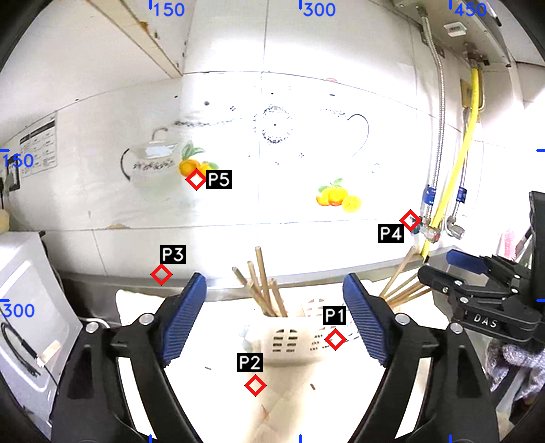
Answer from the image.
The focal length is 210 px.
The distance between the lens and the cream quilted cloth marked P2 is 0.273m.
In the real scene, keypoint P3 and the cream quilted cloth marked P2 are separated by 0.269m, point to point.
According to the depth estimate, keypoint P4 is 0.431m from the camera.
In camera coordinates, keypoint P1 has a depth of 0.299m.
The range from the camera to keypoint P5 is 0.309m.
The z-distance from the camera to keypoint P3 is 0.356m.
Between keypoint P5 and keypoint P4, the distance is 0.472m.
